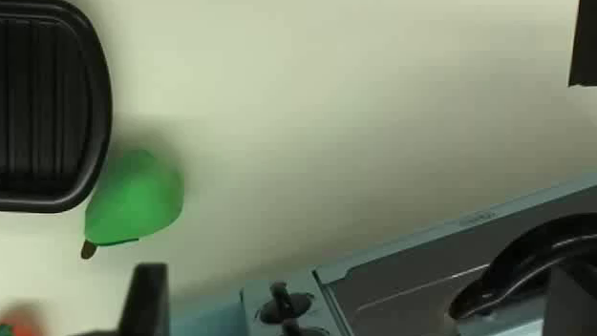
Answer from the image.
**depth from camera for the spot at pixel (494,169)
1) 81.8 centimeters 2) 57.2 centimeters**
2

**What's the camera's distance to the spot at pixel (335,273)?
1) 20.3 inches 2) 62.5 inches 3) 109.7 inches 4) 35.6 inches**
1

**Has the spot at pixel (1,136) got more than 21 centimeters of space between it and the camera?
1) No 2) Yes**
2

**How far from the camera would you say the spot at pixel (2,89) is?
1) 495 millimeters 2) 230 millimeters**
1

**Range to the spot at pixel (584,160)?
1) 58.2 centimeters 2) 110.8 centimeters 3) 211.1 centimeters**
1

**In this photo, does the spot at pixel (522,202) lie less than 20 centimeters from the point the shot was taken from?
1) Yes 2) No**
2

